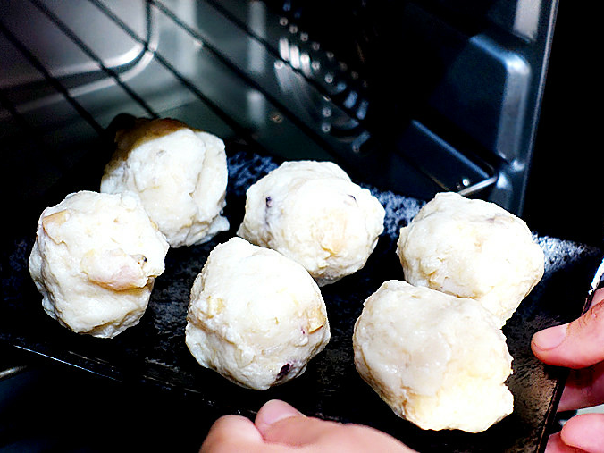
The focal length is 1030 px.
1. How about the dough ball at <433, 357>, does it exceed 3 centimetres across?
yep
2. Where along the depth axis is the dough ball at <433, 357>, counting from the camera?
about 35.4 centimetres
